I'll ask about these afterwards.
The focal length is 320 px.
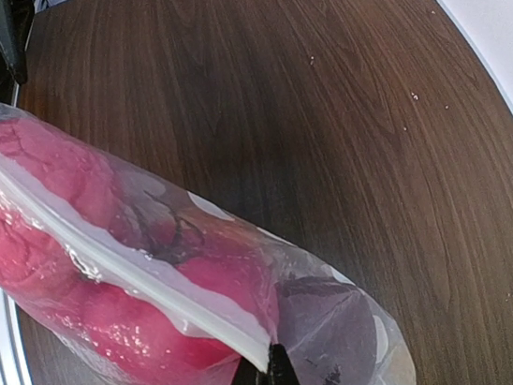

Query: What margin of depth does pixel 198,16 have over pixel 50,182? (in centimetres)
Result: 31.0 centimetres behind.
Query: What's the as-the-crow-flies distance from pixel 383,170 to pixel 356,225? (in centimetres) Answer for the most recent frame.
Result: Just about 7.0 centimetres.
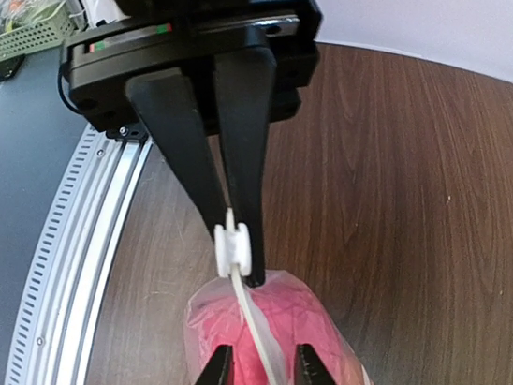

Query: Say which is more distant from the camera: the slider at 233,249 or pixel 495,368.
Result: My answer is pixel 495,368.
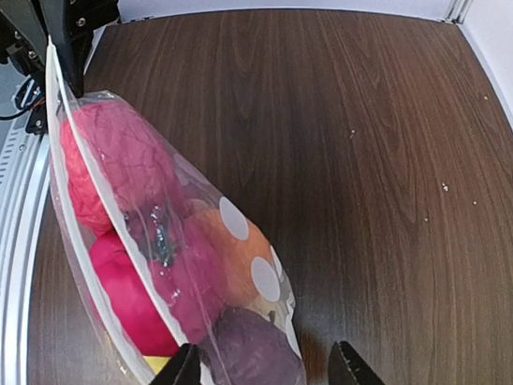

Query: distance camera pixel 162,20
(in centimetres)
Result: Depth: 50.2 centimetres.
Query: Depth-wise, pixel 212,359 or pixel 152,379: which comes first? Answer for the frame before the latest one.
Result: That would be pixel 212,359.
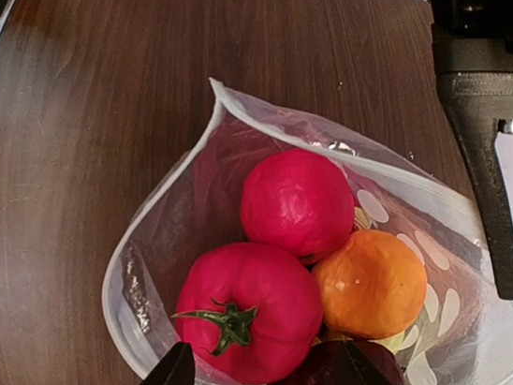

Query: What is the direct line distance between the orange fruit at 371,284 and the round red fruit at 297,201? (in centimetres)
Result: They're about 6.9 centimetres apart.
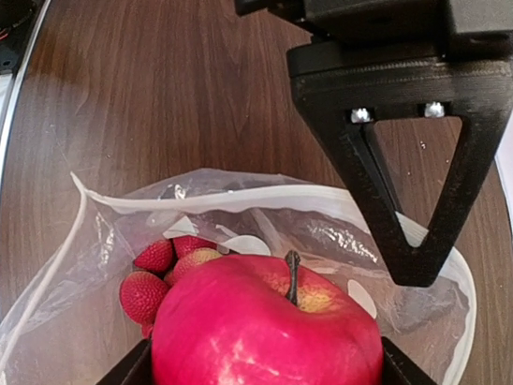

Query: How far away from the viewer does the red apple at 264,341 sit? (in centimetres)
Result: It's about 6.7 centimetres away.
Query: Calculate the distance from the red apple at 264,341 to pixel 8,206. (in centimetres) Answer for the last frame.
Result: I get 33.4 centimetres.
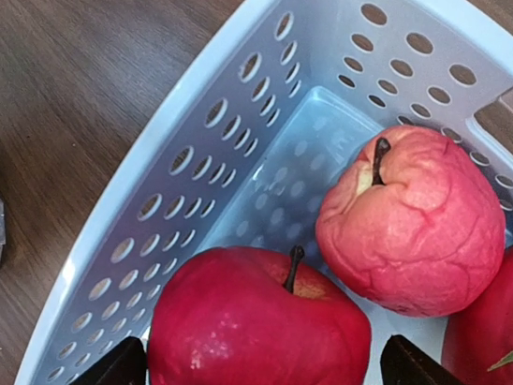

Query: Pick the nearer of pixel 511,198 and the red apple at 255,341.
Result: The red apple at 255,341 sits closer.
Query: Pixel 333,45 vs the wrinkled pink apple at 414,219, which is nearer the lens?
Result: The wrinkled pink apple at 414,219 sits closer.
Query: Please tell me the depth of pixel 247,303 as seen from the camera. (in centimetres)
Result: Somewhere near 7.8 centimetres.
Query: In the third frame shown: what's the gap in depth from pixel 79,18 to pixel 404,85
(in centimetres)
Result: That's about 25.8 centimetres.
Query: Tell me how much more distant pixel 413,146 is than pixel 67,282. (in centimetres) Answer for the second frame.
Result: Roughly 6.0 centimetres.
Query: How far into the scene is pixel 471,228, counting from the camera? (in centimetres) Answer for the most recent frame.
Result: About 7.5 centimetres from the camera.
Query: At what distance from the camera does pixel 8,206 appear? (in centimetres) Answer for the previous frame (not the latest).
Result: I'd estimate 26.7 centimetres.
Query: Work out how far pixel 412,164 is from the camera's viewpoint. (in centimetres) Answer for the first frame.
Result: Depth: 32.7 centimetres.
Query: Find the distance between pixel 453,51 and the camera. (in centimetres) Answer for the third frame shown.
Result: About 45.8 centimetres from the camera.
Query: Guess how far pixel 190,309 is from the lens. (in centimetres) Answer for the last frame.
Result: Its depth is about 7.8 centimetres.
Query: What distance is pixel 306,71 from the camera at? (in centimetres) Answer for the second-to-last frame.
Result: Maybe 8.7 centimetres.
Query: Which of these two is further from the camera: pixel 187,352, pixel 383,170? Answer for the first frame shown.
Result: Pixel 383,170 is farther.
